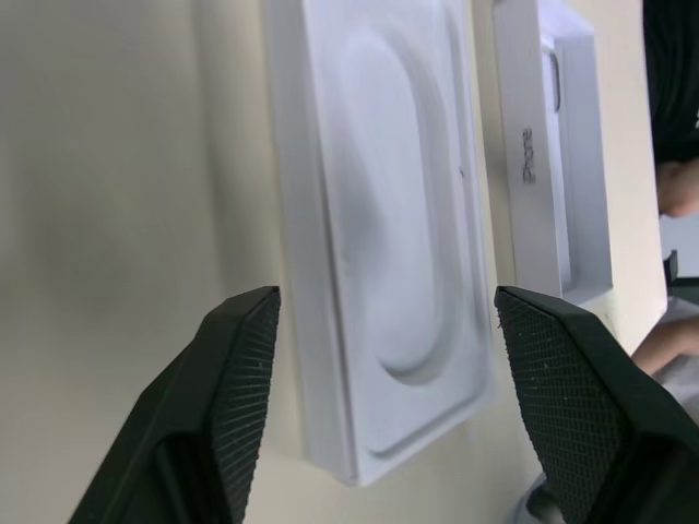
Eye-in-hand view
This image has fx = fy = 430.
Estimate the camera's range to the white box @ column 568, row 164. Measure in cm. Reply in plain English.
The z-distance from the camera to the white box @ column 568, row 164 is 29.7 cm.
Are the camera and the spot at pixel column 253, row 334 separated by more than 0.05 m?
Yes.
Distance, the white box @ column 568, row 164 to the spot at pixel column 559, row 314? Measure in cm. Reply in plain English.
The straight-line distance between the white box @ column 568, row 164 and the spot at pixel column 559, row 314 is 26.1 cm.
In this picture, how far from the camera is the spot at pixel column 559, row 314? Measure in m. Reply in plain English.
The spot at pixel column 559, row 314 is at a depth of 0.076 m.
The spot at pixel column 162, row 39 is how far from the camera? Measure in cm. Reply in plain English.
From where the picture was taken, the spot at pixel column 162, row 39 is about 10.7 cm away.
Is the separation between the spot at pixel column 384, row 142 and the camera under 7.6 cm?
No.
